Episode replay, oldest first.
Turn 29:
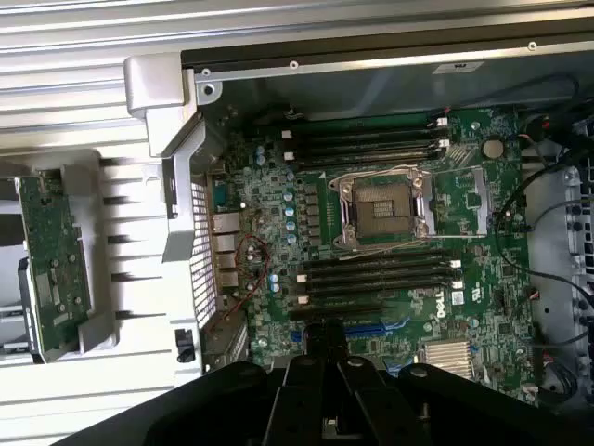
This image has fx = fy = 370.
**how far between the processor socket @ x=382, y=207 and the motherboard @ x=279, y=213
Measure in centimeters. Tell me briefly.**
It's about 10.1cm.

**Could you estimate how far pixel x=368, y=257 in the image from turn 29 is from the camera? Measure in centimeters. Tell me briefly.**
36.0cm or so.

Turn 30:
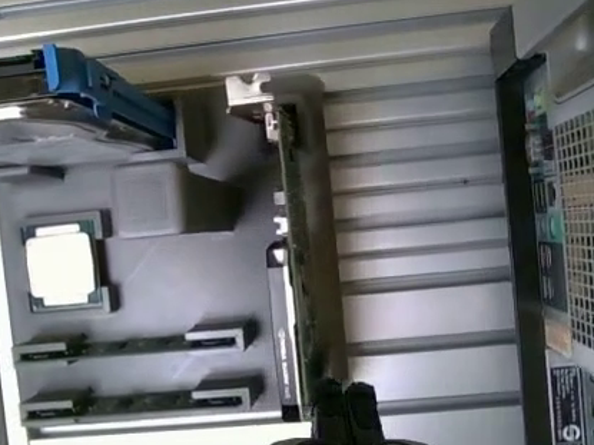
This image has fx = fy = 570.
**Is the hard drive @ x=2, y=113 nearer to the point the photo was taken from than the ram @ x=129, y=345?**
Yes

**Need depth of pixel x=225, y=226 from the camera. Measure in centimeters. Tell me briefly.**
Maybe 31.2cm.

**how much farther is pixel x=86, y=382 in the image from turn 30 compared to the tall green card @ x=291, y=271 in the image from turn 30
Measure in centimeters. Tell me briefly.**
8.7cm, approximately.

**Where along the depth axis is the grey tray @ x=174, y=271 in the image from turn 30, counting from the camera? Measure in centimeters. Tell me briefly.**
35.1cm, roughly.

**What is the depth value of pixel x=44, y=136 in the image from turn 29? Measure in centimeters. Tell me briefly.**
About 37.2cm.

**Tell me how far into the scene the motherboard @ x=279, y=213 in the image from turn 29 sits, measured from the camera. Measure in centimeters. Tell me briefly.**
It's roughly 36.1cm from the lens.

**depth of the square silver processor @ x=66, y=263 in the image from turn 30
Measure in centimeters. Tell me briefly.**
The square silver processor @ x=66, y=263 in the image from turn 30 sits about 34.5cm away.

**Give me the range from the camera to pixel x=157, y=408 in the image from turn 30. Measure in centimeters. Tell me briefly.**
Close to 33.9cm.

